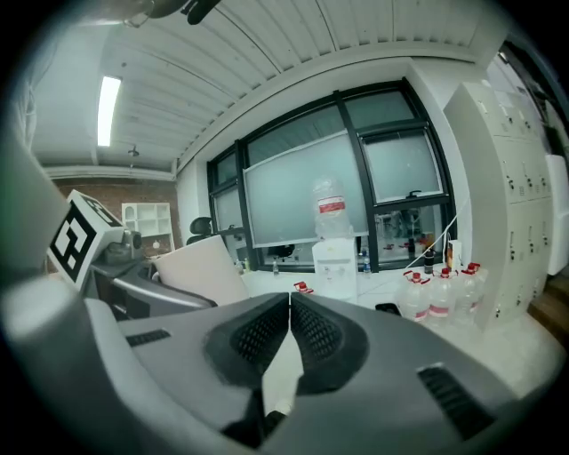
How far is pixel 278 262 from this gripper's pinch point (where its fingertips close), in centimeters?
198.6

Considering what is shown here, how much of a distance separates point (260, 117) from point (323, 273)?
2099 mm

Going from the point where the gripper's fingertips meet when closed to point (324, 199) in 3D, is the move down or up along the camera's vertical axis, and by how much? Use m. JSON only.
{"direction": "up", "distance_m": 0.253}

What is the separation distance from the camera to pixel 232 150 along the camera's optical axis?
2145mm

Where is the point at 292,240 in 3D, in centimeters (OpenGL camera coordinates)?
(5.3, -16.4, -174.7)

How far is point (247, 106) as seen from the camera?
1.420 metres

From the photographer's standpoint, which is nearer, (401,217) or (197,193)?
(401,217)

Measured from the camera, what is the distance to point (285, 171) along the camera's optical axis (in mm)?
1681

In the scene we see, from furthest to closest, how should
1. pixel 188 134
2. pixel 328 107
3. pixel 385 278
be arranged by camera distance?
pixel 188 134 → pixel 328 107 → pixel 385 278

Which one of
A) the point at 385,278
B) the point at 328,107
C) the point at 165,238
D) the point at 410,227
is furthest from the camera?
the point at 165,238

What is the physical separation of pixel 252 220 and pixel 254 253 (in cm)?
51.3

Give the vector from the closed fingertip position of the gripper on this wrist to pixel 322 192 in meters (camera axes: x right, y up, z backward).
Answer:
(0.248, 0.303, -0.804)

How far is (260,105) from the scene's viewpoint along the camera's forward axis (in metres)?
1.368

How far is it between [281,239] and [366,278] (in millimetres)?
1139

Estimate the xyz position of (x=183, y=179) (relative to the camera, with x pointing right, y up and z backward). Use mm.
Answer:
(-2335, 1095, -2461)

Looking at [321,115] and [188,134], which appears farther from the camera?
[188,134]

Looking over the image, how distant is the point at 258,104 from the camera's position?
137.9 centimetres

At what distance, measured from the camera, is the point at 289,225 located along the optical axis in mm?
1739

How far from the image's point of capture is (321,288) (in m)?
0.972

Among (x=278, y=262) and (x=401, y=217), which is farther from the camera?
(x=278, y=262)

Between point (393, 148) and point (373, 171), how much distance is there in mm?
350

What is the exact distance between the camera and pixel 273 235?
1.870 metres

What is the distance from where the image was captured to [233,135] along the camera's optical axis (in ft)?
5.992

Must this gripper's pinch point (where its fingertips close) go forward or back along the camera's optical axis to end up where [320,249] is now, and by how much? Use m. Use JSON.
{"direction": "forward", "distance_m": 0.821}

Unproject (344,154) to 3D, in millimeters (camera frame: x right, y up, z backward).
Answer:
(637, 833, -1338)

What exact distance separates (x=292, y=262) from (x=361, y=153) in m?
1.645

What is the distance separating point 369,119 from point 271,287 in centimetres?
224.8
